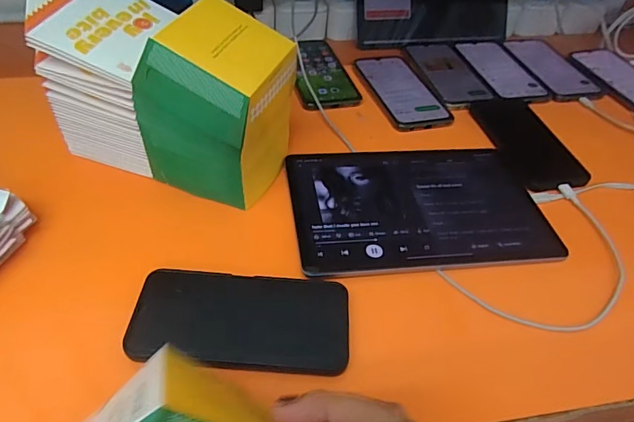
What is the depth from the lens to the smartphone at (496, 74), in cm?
64.7
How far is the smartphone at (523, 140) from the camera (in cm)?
53.2
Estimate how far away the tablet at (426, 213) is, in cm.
44.9
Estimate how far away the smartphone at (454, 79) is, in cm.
63.3
